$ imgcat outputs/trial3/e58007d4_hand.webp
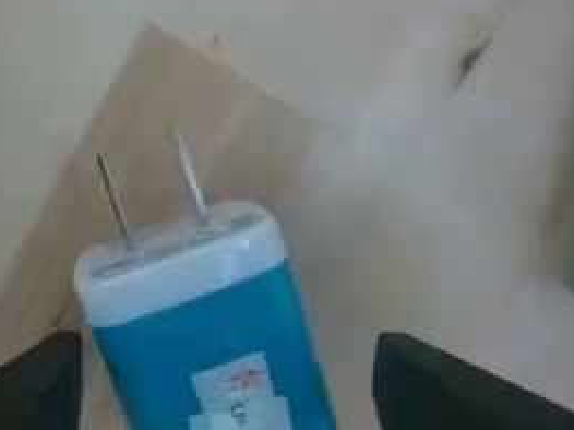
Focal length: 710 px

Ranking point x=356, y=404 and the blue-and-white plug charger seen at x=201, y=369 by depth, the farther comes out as point x=356, y=404.
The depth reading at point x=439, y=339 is 5.9 in.
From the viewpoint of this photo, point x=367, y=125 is 5.5 in away.
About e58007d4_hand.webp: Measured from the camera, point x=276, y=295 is 4.1 in away.
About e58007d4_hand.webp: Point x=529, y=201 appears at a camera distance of 5.9 in.
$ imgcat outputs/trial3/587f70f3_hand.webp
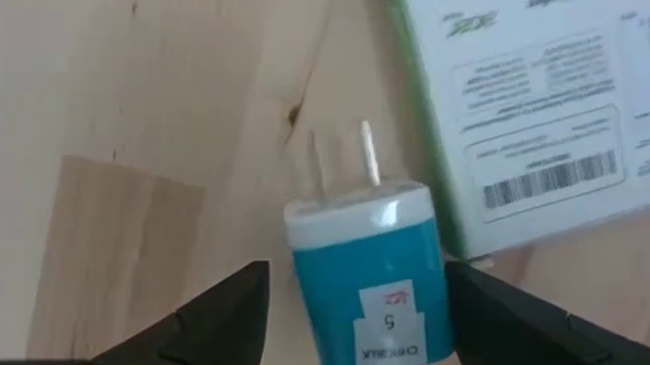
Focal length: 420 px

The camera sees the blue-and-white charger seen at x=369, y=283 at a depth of 3.5 in.
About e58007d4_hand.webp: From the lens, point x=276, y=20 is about 5.2 in away.
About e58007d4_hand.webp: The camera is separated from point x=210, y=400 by 4.0 in.
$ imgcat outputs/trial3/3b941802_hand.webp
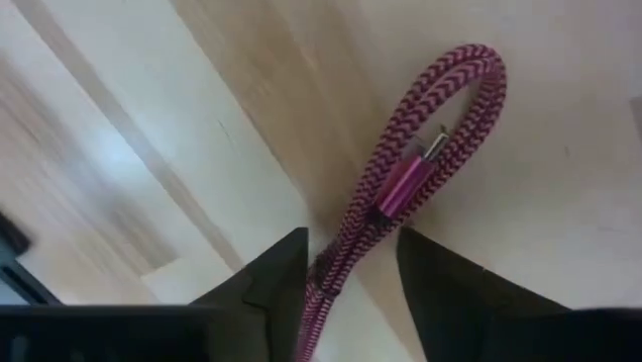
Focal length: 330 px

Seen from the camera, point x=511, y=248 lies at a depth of 4.0 in.
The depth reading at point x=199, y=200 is 4.5 in.
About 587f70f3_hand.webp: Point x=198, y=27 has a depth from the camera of 4.4 in.
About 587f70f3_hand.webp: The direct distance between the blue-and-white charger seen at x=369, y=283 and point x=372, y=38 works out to 2.6 in.
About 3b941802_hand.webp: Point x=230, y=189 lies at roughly 4.3 in from the camera.
